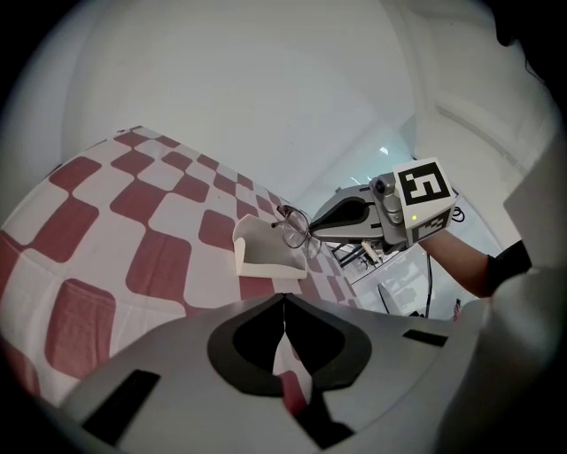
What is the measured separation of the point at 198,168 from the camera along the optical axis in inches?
11.71

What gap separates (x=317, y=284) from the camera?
322 mm

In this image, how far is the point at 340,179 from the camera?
4.617 feet

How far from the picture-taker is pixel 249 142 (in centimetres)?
84.5

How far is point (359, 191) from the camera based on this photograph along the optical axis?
0.187 meters

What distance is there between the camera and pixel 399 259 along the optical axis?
4.789 feet

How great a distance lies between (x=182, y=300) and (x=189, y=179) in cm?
24.7

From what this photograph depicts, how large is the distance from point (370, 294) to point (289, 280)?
2028mm

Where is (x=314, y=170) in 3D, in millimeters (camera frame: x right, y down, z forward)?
(302, -557, 1228)

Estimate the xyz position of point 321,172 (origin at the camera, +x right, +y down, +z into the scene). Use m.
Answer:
(0.385, -0.561, 1.271)

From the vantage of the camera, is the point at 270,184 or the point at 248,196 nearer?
the point at 248,196

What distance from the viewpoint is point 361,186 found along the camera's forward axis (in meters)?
0.190

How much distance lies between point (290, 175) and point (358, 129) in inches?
31.83

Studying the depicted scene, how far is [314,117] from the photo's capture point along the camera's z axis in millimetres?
841

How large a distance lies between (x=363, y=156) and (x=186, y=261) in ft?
5.592

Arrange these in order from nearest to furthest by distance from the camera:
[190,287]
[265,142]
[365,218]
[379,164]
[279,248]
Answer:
1. [190,287]
2. [365,218]
3. [279,248]
4. [265,142]
5. [379,164]

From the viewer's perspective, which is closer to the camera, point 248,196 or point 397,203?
point 397,203
